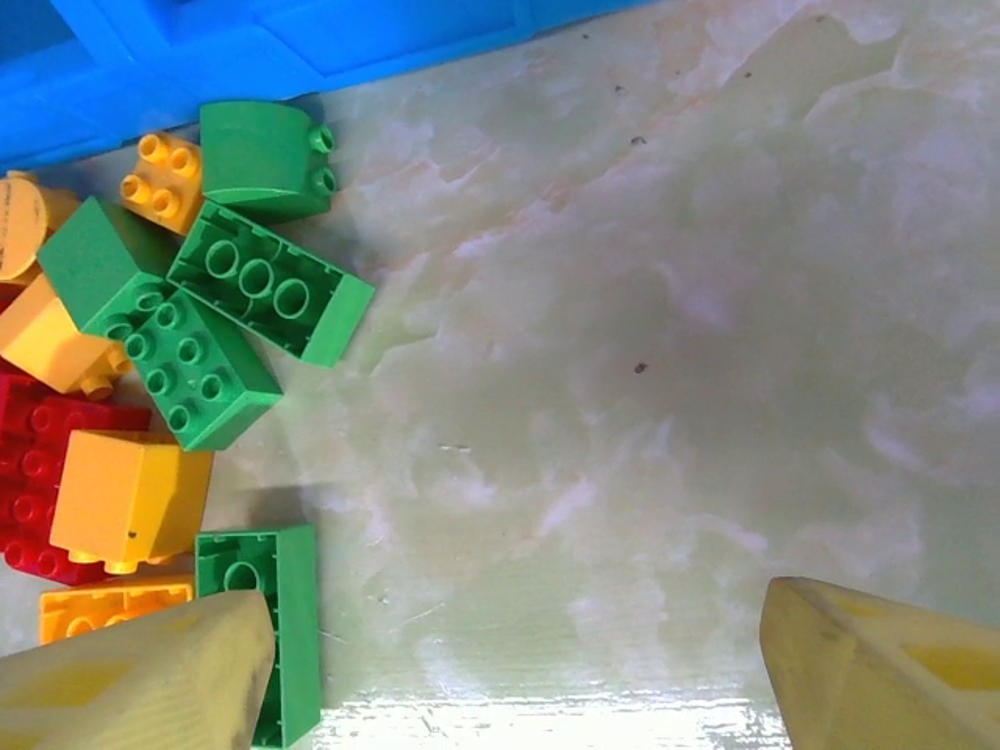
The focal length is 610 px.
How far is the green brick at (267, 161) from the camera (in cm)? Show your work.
Physical size ≈ 4.0 cm
Edges: (203, 161), (327, 161)
Size in pixels = 327 - 203 = 124 px
Distance from the camera = focal length × physical size / size in pixels = 610 × 4.0 / 124 = 19.7 cm
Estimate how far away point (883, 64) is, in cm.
17.3
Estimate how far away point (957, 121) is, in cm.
16.6
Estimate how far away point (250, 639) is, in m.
0.088
